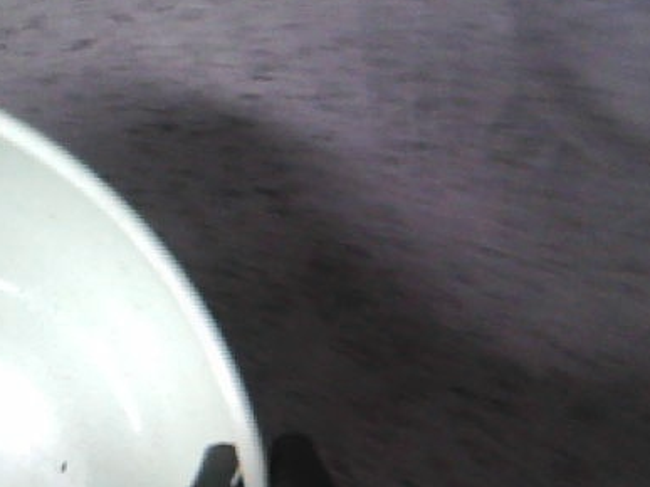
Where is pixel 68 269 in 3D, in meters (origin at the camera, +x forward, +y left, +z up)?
(0.135, 0.043, -0.004)

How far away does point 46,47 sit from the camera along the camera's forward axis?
0.196 metres

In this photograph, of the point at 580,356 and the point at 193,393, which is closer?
the point at 193,393

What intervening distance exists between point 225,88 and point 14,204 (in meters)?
0.076

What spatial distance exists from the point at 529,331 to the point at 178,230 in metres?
0.081

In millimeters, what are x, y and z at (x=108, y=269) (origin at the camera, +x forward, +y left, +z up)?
(131, 35, -4)

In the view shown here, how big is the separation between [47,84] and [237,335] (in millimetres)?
75

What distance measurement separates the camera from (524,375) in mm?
182

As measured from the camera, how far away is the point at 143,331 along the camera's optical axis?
0.441ft

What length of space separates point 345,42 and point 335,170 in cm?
2.9

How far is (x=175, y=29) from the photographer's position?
0.195 meters

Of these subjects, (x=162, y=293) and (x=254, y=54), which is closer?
(x=162, y=293)

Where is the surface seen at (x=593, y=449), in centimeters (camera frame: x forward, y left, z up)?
(17.9, -5.6, -4.4)

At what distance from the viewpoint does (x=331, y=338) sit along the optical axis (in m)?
0.185

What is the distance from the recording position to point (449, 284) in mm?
185

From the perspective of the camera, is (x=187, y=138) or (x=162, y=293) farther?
(x=187, y=138)

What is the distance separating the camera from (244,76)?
193 millimetres

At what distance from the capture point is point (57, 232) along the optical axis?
0.130 m

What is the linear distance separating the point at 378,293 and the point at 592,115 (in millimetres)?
60

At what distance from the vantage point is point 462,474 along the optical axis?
0.180m

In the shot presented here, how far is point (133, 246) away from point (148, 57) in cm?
8.8
